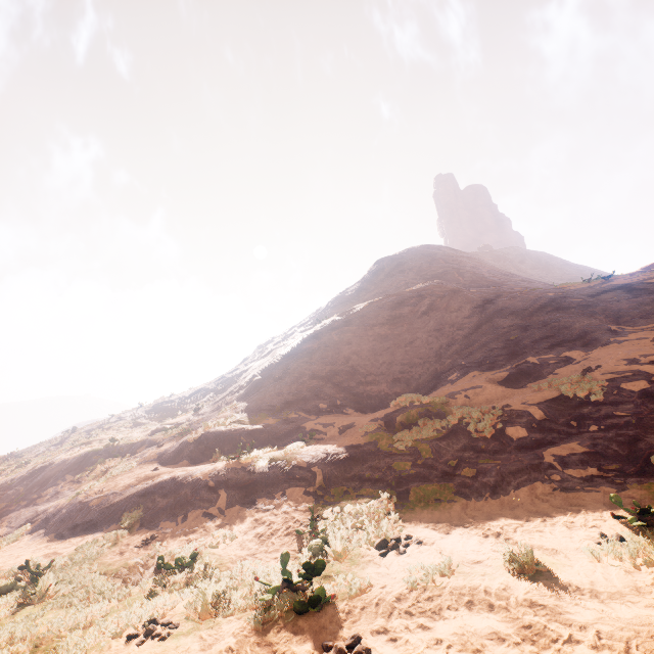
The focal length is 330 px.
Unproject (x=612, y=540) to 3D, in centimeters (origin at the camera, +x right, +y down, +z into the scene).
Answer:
(406, 303, 465)

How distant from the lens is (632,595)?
3.56m

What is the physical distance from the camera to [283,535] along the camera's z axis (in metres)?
7.26

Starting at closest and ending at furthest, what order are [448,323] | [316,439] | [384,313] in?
[316,439], [448,323], [384,313]

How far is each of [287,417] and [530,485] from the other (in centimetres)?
1012

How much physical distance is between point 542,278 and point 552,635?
57.6 meters

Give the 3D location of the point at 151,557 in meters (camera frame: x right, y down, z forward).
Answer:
(-4.17, 5.48, 7.77)

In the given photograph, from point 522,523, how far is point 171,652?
572cm

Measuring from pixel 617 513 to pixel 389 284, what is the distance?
29.9 metres

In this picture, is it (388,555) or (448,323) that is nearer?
(388,555)

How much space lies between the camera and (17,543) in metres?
12.1

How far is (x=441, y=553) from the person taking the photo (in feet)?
16.6

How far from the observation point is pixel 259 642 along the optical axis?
4.02 m

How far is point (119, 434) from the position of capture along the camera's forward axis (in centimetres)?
2644

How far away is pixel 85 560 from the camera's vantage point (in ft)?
27.3

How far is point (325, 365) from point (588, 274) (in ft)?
207

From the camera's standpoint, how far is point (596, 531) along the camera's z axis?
5051 millimetres

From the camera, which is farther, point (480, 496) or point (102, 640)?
point (480, 496)

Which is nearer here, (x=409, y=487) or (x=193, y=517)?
(x=409, y=487)

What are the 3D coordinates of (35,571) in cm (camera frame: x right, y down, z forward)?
(-717, 602, 804)

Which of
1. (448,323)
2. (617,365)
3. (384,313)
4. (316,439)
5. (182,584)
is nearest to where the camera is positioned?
(182,584)

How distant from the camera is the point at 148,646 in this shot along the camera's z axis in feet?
14.5

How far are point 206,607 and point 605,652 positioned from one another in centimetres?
487
